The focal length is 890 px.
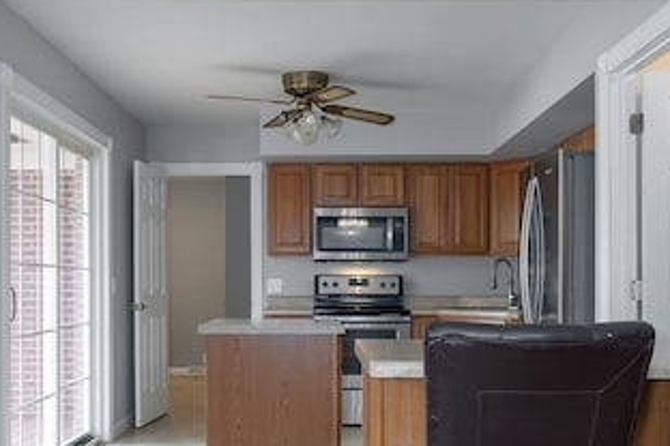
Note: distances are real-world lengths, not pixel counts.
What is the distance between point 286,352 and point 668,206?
5.71 feet

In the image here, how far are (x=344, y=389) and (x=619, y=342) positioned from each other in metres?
4.69

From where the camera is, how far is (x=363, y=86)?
585 cm

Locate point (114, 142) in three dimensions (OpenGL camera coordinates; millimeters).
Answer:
(-1509, 545, -6165)

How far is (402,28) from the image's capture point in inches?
177

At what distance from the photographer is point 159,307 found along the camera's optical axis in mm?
6983

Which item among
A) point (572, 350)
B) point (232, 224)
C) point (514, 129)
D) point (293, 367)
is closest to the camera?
point (572, 350)

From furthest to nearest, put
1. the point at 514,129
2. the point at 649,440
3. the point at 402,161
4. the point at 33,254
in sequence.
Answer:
the point at 402,161 → the point at 514,129 → the point at 33,254 → the point at 649,440

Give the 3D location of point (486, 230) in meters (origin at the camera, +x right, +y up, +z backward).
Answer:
(1.15, -0.06, -6.83)

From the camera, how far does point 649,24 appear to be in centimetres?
318

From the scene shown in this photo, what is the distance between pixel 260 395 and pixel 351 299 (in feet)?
9.51

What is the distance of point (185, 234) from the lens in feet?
33.5

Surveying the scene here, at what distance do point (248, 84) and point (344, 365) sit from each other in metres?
2.08

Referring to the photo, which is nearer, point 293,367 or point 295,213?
point 293,367

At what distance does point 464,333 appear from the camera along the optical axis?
1.71 meters

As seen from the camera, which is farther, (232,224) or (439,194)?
(232,224)

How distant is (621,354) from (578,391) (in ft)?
0.36

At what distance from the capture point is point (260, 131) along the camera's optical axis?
6.73 m

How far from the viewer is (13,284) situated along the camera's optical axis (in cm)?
444

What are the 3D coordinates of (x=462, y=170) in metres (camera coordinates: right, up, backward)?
(0.97, 0.39, -6.86)

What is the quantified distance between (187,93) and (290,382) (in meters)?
2.64

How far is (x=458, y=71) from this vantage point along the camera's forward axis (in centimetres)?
541

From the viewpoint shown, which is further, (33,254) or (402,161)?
(402,161)
